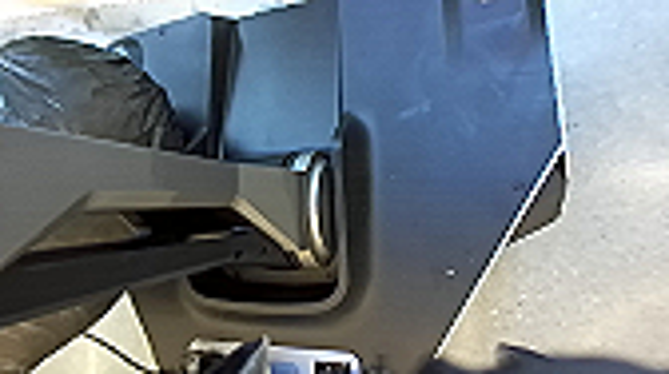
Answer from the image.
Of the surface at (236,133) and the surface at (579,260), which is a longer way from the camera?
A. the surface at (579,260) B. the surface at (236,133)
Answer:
A. the surface at (579,260)
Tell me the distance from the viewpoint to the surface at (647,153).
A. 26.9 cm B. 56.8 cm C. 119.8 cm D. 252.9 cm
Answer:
B. 56.8 cm
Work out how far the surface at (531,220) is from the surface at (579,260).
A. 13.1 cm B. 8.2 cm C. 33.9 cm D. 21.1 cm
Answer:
C. 33.9 cm
